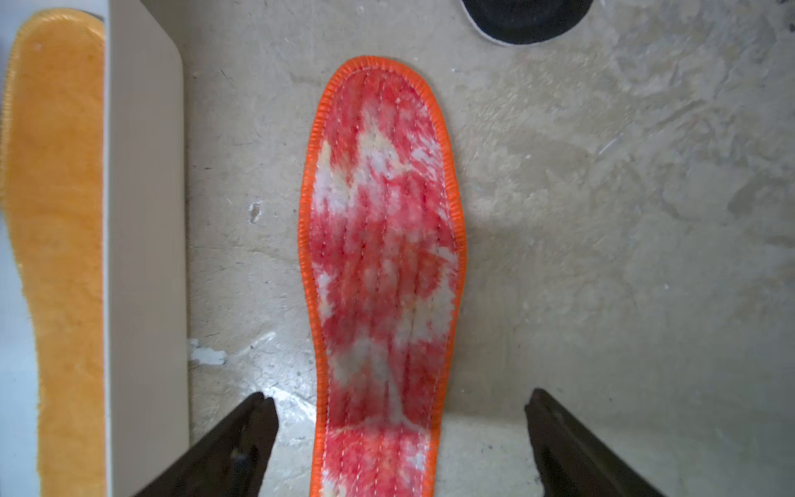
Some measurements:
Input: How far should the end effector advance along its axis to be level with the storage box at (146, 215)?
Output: around 3.9 centimetres
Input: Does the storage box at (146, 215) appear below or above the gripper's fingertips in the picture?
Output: above
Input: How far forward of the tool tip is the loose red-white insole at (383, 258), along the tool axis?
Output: around 4.6 centimetres
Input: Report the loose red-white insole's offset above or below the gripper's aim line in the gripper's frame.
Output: up 2.9 centimetres
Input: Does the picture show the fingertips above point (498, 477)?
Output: yes
